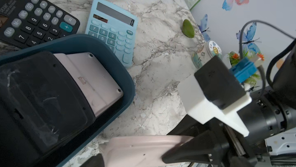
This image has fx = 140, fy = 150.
**Question:** How far should I advance the hand so its fingertips are level with the face-down black calculator @ x=31, y=97? Use centimetres. Round it. Answer in a sentence.
**Answer:** The approach-axis offset between the TCP and the face-down black calculator @ x=31, y=97 is 9cm.

**Question:** Say whether the teal storage box @ x=125, y=78 is less than 40cm from the pincer tips. Answer yes or no.
**Answer:** yes

**Question:** Is the face-down black calculator @ x=31, y=97 left or right of the gripper, and by how much? Use centimetres. Round it. Answer in a sentence.
**Answer:** The arm's lateral step to align the jaws with the face-down black calculator @ x=31, y=97 is 17cm to the left.

